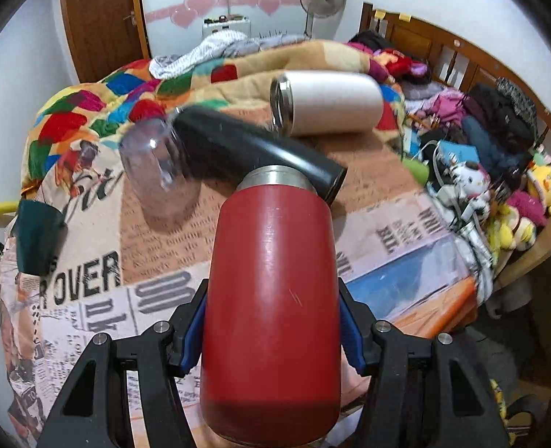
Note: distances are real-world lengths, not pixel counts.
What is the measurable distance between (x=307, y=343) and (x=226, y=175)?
0.18 m

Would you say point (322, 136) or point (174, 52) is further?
point (174, 52)

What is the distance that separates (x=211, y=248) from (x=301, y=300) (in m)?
0.14

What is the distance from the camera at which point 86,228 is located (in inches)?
8.12

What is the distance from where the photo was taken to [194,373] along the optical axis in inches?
5.58

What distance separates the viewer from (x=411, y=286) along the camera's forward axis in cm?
18.2

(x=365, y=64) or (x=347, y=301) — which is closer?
(x=347, y=301)

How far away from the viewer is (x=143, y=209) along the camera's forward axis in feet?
0.72

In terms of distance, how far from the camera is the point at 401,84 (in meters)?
0.78

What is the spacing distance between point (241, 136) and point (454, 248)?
0.27 m

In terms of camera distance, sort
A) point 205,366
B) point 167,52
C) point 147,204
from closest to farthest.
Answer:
1. point 205,366
2. point 147,204
3. point 167,52

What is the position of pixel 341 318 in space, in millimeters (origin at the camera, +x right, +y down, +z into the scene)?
(29, 41, 88)

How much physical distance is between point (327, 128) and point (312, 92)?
5.3 cm

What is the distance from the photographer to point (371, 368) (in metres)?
0.06

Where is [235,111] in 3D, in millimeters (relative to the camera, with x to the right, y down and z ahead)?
(-88, -247, 445)

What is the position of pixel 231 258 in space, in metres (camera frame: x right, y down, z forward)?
(-0.017, 0.014, 0.086)

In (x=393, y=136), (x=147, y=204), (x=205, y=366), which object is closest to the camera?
(x=205, y=366)

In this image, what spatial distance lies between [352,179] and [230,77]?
54.9 centimetres

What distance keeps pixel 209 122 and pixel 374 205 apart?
0.20m

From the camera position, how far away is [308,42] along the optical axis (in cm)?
50.3

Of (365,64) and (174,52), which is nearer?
(365,64)

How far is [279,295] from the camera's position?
0.248 ft

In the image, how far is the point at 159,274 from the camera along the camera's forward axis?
0.18 m
